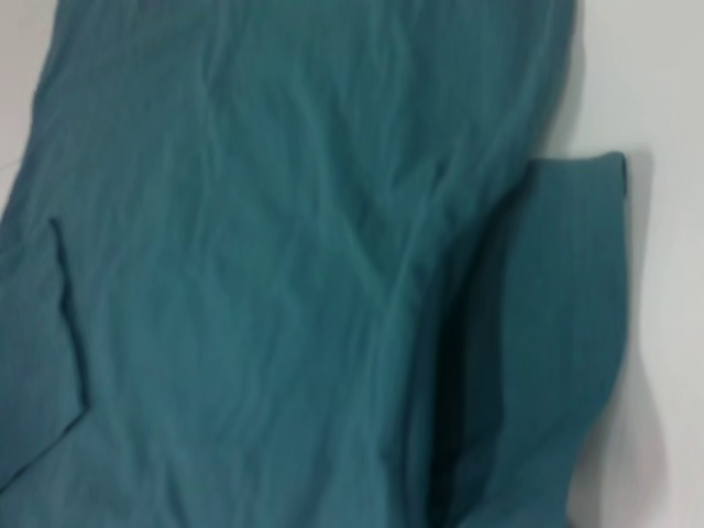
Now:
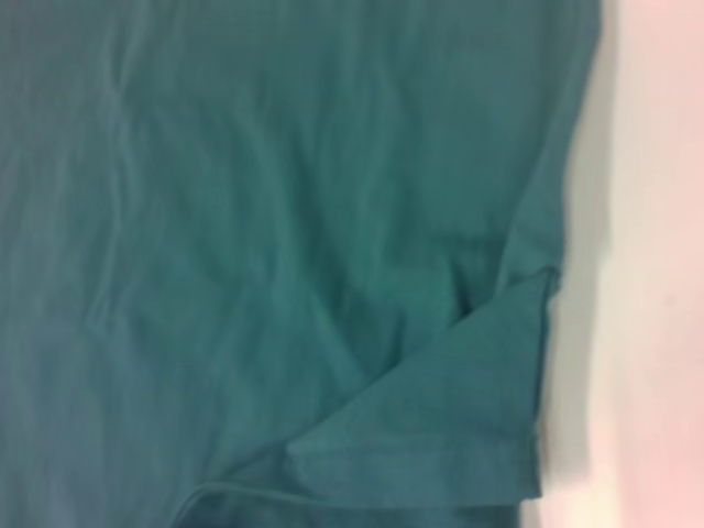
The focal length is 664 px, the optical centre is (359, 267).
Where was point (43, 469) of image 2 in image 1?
[156, 380]
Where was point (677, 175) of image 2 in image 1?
[633, 72]
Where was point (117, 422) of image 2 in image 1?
[206, 338]
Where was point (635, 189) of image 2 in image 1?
[598, 91]
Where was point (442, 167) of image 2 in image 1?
[444, 100]
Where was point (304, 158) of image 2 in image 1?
[339, 112]
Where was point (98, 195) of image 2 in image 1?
[193, 167]
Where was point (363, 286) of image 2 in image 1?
[382, 207]
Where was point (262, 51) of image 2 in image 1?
[309, 32]
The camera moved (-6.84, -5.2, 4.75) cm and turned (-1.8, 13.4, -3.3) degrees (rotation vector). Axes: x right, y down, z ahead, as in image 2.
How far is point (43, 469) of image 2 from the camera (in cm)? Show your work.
Same point in image 1: (156, 380)
Lens distortion: small
Corrected for the turn = (156, 380) rotated by (1.8, -13.4, 3.3) degrees = (-36, 352)
Disparity in y = 352 − 469 = -117 px
Pixels from centre = 352 − 267 = 85 px
Depth = (focal length × move down − pixels from centre × move ahead) / disparity = (664 × (-5.2) − 85 × 4.75) / (-117) = (-3452.8 − 403.75) / (-117) = -3856.55 / (-117) = 33.0 cm
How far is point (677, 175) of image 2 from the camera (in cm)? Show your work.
Same point in image 1: (633, 72)
Lens distortion: small
Corrected for the turn = (633, 72) rotated by (1.8, -13.4, 3.3) degrees = (477, 74)
Disparity in x = 477 − 677 = -200 px
Pixels from centre = 477 − 359 = 118 px
Depth = (focal length × move right − pixels from centre × move ahead) / disparity = (664 × (-6.84) − 118 × 4.75) / (-200) = (-4541.76 − 560.5) / (-200) = -5102.26 / (-200) = 25.5 cm
